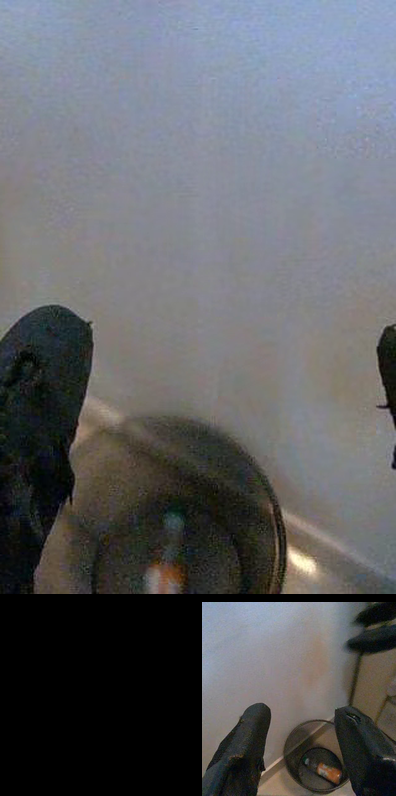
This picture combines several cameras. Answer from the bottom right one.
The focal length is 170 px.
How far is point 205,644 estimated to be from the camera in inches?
9.73

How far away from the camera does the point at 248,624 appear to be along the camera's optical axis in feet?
0.903

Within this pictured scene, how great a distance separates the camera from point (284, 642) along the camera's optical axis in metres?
0.352

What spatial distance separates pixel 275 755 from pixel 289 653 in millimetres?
439

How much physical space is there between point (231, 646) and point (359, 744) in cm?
27.4

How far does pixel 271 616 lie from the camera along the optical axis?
297mm

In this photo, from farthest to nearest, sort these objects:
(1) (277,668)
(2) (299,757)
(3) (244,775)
(2) (299,757)
(1) (277,668)
(3) (244,775)

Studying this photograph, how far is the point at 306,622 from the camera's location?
362 millimetres

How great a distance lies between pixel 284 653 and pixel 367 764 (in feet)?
1.103

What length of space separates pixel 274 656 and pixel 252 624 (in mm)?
90

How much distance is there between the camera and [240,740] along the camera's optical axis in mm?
65

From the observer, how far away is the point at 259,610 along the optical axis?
275 mm

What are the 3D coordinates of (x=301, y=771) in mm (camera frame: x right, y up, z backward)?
(12, -310, -700)

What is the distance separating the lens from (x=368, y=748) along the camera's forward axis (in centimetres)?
6.5

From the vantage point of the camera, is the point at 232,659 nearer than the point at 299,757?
Yes

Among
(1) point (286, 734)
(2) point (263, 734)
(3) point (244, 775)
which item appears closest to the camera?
(3) point (244, 775)

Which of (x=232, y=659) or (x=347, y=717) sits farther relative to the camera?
(x=232, y=659)

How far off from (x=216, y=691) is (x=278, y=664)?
0.483ft

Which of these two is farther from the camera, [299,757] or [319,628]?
[299,757]

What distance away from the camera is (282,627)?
0.327 meters

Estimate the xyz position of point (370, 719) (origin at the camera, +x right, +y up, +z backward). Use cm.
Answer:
(3.4, -1.0, -8.0)

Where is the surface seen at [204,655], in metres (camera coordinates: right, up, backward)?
(-0.153, 0.071, -0.256)

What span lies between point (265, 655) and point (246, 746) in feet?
0.979
